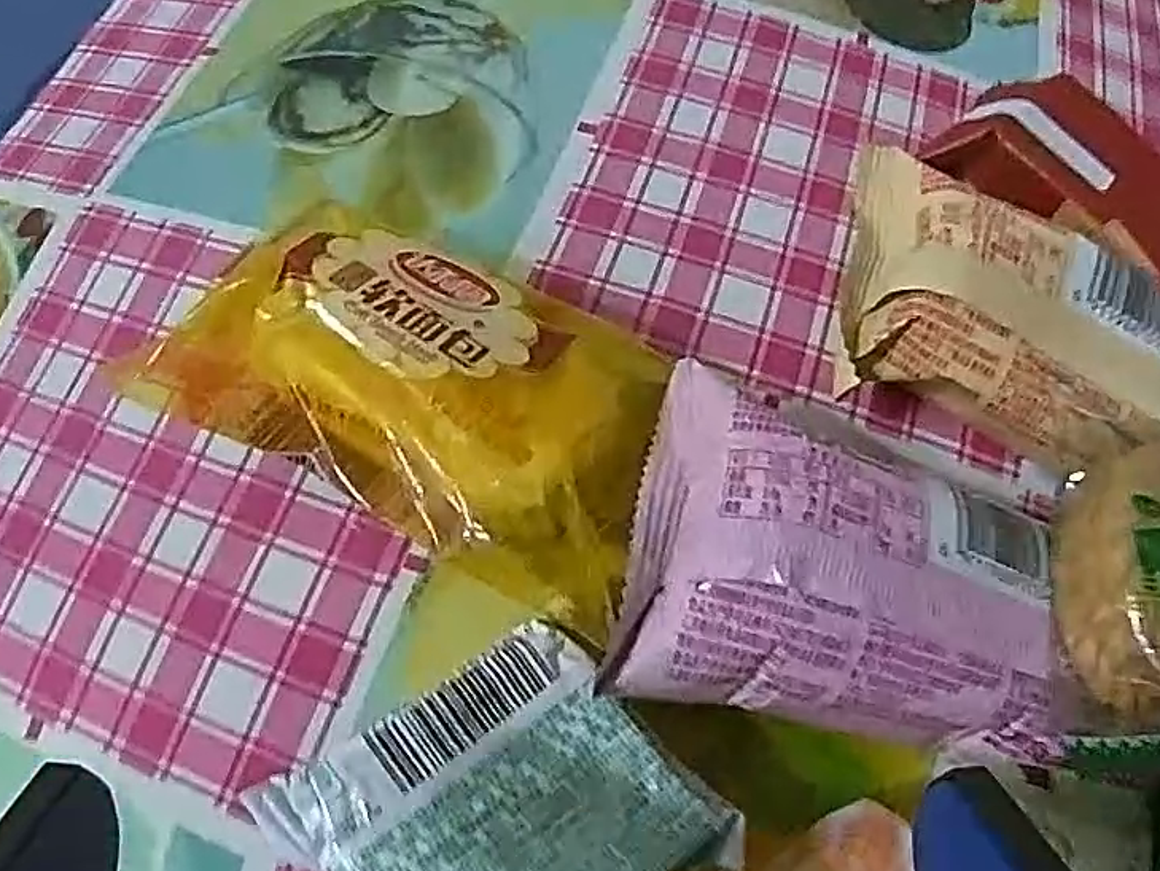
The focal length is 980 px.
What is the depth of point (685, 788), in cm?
15.7
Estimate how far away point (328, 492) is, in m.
0.208
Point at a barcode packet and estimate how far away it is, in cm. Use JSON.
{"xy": [500, 816], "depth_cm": 15.5}
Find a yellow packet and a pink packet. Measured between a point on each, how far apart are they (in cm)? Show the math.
Yellow packet: at (482, 414), depth ≈ 16.5 cm
Pink packet: at (810, 580), depth ≈ 15.1 cm
Gap across the image ≈ 5.9 cm
Depth gap = 16.5 − 15.1 = 1.4 cm
Total distance = √(gap across the image² + depth gap²) = √(5.9² + 1.4²) = 6.1 cm
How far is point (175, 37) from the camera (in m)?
0.266
